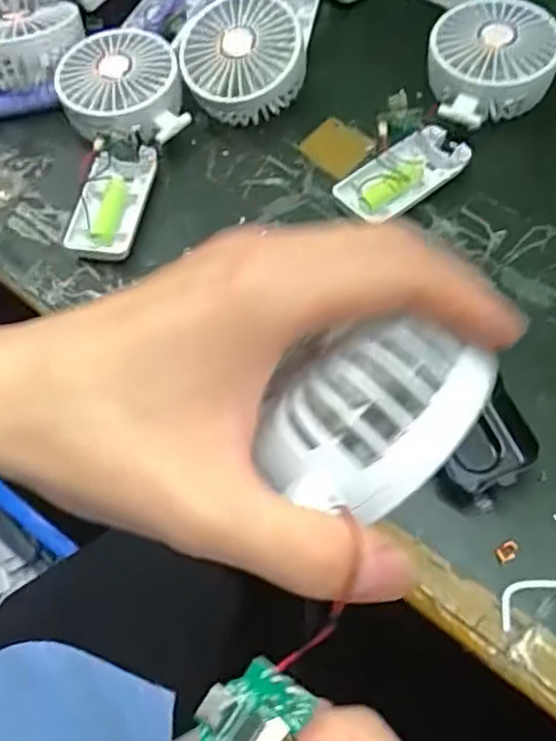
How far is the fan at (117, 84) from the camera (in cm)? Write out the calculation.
Opposite edges: (54, 84), (182, 84)
True size: about 9.3 cm
Size in pixels = 182 - 54 = 128 px
Focal length: about 690 px
Depth = focal length * true size / size in pixels = 690 * 9.3 / 128 = 50.1 cm
